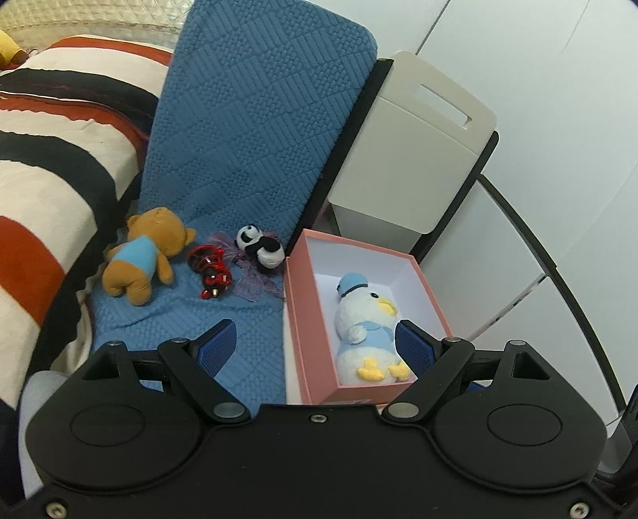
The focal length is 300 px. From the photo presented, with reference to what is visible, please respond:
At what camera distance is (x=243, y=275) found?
0.586 m

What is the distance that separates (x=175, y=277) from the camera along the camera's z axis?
51.7cm

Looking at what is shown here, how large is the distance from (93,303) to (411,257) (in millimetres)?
696

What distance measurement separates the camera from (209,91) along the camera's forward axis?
1.376ft

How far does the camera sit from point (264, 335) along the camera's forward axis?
1.728 feet

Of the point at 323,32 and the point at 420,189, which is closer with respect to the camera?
the point at 323,32

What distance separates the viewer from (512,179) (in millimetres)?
583

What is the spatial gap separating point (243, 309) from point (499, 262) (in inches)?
22.01

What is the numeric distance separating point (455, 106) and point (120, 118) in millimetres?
679

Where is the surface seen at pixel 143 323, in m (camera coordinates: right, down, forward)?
(-0.300, 0.117, 0.437)

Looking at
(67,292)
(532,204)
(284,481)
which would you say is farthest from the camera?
(532,204)

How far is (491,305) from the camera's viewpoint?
0.595m

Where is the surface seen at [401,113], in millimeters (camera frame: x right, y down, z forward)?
(147, -251, 480)

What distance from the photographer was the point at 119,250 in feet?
1.453

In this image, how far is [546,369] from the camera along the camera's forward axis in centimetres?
6.9

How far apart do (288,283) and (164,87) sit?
1.451ft

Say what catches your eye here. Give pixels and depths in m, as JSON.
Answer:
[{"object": "open pink box", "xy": [297, 315], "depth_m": 0.544}, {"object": "red coiled trinket", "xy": [210, 266], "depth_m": 0.521}, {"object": "blue quilted mat", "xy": [255, 140], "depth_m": 0.496}, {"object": "white duck plush", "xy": [365, 319], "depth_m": 0.528}, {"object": "brown bear", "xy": [144, 256], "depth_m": 0.439}, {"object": "small panda", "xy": [259, 250], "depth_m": 0.573}]

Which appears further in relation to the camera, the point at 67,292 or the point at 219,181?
the point at 219,181
